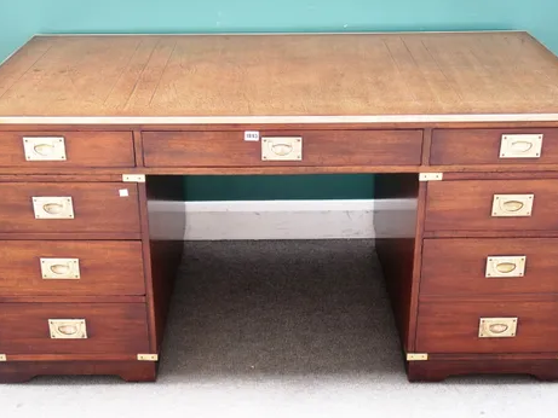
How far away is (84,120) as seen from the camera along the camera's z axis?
1593 millimetres

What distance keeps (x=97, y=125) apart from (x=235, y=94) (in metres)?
0.32

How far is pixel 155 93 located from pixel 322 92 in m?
0.38

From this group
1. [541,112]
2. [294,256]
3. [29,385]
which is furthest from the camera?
[294,256]

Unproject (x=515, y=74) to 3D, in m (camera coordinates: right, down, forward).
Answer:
(0.57, -0.33, 1.85)

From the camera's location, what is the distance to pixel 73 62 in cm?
198

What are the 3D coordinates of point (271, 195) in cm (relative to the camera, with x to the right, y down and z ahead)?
(-2, -5, 249)

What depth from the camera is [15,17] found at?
2237mm

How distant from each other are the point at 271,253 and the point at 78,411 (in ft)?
2.85

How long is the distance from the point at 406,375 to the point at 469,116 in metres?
0.71

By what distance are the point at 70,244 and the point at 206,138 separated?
41cm

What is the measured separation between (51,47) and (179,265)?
760mm

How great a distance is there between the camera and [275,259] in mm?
2457

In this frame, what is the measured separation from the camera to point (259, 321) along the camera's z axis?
215 cm

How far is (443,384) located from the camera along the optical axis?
1.90m

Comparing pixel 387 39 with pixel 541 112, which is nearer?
pixel 541 112

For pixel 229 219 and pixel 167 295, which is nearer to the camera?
pixel 167 295

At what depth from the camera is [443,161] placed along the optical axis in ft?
5.38

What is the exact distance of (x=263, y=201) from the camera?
8.19ft

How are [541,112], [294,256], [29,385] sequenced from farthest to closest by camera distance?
[294,256] > [29,385] > [541,112]

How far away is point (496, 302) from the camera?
70.9 inches

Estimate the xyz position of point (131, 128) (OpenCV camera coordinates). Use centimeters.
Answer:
(-31, -17, 160)

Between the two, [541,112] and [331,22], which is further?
[331,22]
